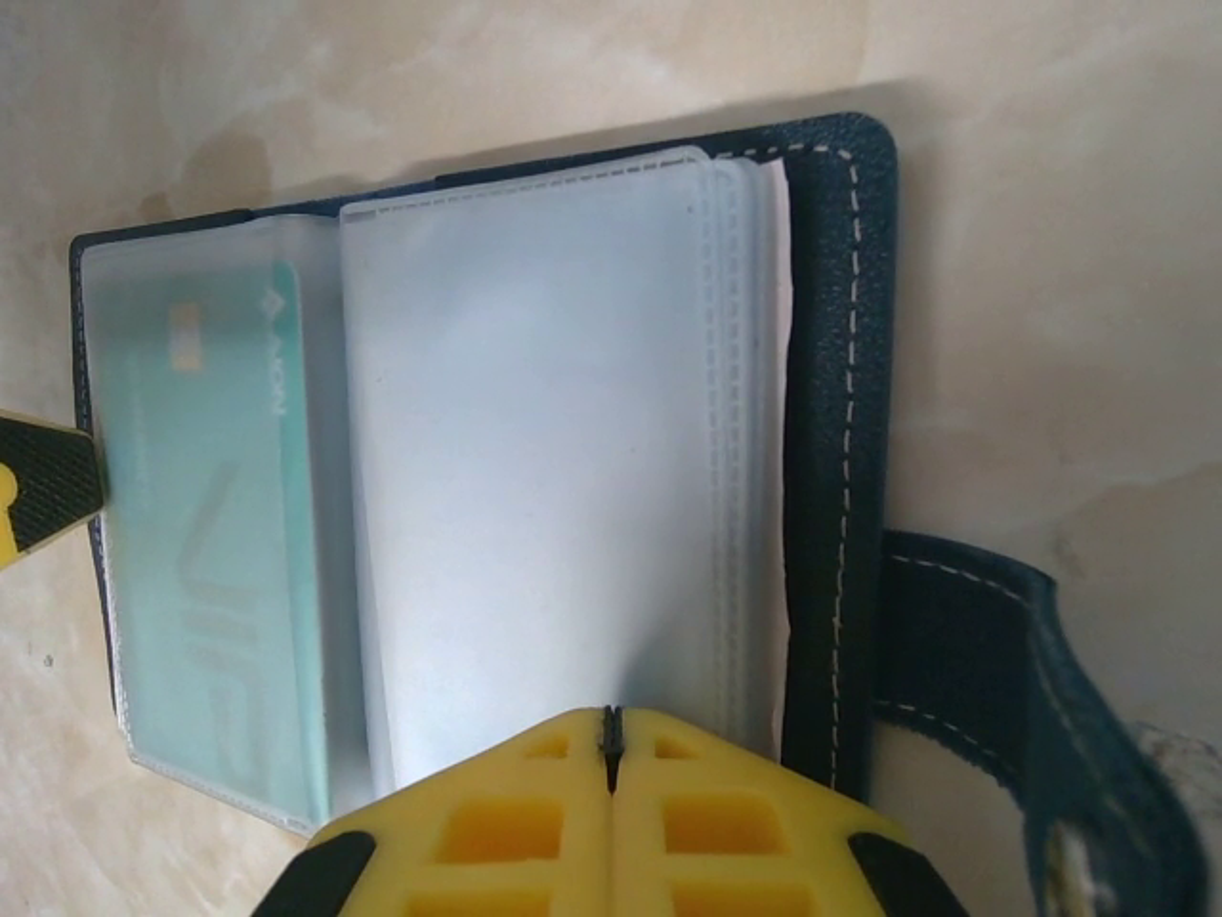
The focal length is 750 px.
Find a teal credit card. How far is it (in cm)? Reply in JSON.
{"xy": [197, 381], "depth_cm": 11.8}
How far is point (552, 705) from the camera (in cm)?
9.7
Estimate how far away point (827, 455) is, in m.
0.080
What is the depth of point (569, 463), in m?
0.089
